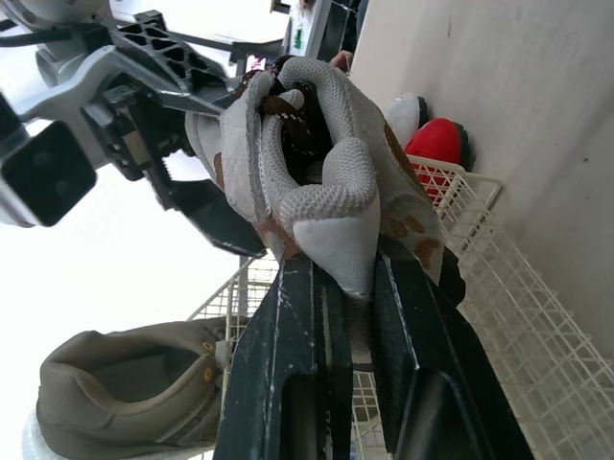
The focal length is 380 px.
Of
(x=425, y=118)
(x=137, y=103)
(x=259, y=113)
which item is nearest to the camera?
(x=259, y=113)

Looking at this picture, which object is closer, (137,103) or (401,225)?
(401,225)

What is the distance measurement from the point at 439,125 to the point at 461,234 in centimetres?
9.7

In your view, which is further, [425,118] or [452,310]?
[425,118]

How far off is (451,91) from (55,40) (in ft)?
1.051

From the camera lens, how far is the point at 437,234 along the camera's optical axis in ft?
0.361

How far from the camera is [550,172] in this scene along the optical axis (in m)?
0.246

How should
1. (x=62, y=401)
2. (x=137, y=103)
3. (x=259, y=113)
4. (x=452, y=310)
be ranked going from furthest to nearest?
(x=62, y=401) → (x=137, y=103) → (x=259, y=113) → (x=452, y=310)

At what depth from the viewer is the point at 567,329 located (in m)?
0.217

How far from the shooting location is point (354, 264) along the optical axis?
0.238 feet

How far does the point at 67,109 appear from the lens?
16.3 centimetres

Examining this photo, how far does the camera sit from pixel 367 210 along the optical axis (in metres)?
0.070

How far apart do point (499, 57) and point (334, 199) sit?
12.10 inches

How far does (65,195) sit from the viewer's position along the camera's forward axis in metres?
0.174

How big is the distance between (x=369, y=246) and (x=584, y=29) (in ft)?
0.839

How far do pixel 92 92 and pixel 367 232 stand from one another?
0.151m

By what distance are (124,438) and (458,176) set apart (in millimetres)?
286

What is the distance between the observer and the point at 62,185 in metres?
0.171

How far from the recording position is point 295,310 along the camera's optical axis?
0.207 feet

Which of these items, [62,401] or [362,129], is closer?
[362,129]

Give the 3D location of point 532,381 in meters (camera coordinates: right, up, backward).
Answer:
(0.138, -0.097, -0.234)

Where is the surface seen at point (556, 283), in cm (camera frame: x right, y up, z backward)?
(15.0, -3.6, -23.0)

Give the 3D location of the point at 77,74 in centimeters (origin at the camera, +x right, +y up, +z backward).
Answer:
(-9.8, 6.3, -16.1)
